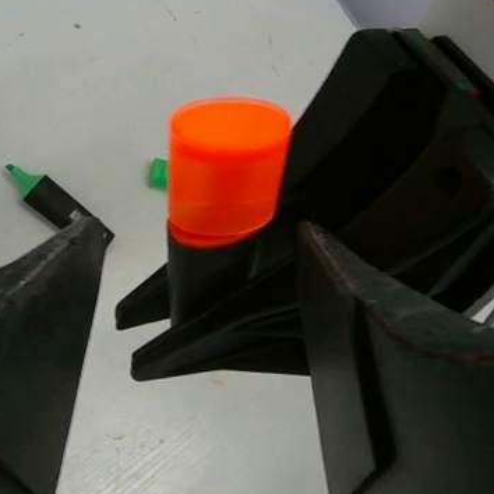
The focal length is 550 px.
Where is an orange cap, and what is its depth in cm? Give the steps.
Pixel: (229, 148)
Edge pixels: (170, 172), (282, 172)
Size in pixels = 282 - 170 = 112 px
Actual size ≈ 2.4 cm
Distance = focal length · actual size / size in pixels = 550 · 2.4 / 112 = 11.8 cm
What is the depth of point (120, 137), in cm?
49.3
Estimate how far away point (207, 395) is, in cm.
43.3
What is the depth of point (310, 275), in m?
0.122
